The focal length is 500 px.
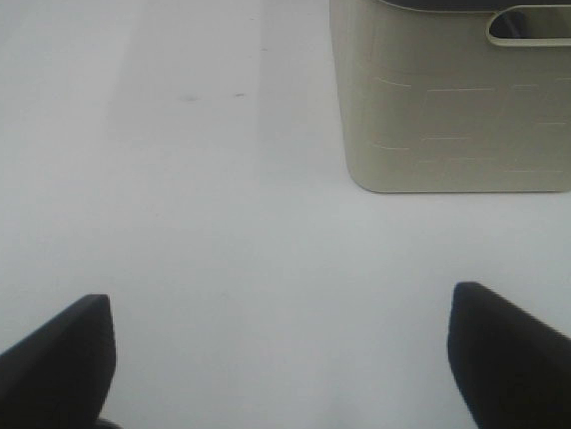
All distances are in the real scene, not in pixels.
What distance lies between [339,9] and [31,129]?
1.052 feet

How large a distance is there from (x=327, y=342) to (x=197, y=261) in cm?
12.2

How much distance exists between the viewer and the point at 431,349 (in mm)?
360

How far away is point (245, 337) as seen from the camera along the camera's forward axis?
1.200ft

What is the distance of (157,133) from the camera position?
491mm

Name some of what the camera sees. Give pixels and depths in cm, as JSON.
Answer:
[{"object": "beige basket", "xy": [455, 103], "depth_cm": 35.3}]

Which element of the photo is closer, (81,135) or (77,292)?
(77,292)

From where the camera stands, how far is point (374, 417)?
1.095 ft

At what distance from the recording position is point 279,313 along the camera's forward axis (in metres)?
0.38

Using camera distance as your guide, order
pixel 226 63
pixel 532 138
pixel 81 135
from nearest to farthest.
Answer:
1. pixel 532 138
2. pixel 81 135
3. pixel 226 63

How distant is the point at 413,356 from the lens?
358 millimetres

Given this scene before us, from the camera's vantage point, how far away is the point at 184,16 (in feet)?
2.01

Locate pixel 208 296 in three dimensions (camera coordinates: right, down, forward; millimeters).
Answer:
(-60, 63, 386)

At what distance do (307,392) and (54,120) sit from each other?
364 millimetres

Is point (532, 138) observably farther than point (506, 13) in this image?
Yes

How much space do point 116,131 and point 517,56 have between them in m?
0.36

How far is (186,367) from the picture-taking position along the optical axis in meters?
0.35

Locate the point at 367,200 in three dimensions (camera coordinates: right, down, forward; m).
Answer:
(0.072, -0.012, 0.441)
